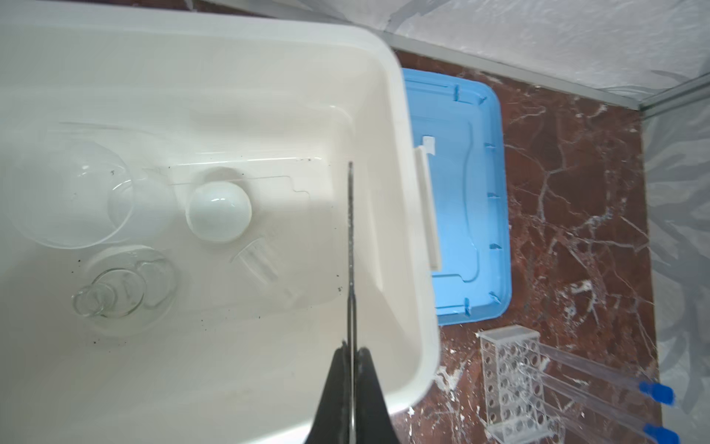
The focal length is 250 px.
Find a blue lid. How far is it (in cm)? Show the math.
Position in the image: (472, 192)
Edges: (449, 76), (483, 319)
Size in the image = √((483 − 449)² + (319 − 76)²) = 245 px
Real size ≈ 34.5 cm
Distance from the camera = focal length × real size ÷ size in the image = 250 × 34.5 ÷ 245 = 35.2 cm
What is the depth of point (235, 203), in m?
0.289
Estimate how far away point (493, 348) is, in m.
0.376
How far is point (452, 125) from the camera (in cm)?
38.3
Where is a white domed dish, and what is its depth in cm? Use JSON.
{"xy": [219, 211], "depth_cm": 28.4}
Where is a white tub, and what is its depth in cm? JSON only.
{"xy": [403, 154], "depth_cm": 17.3}
